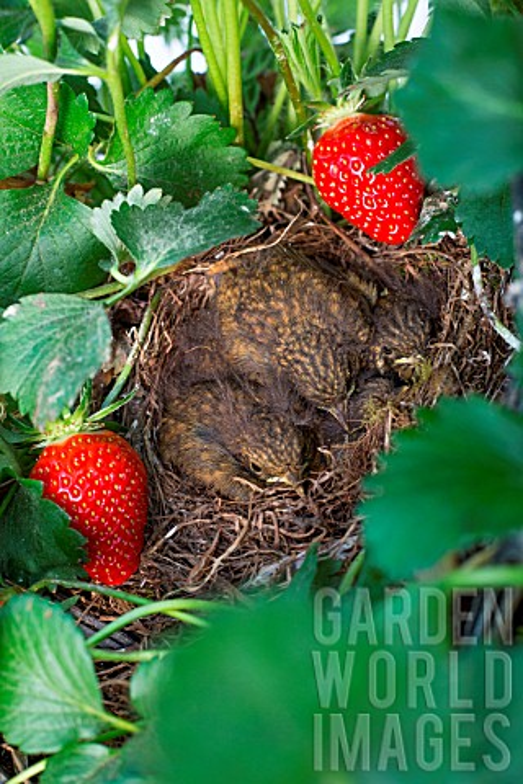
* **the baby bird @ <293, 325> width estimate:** 4 cm.
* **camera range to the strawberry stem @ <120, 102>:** 41 cm.
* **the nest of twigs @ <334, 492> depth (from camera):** 47 cm.
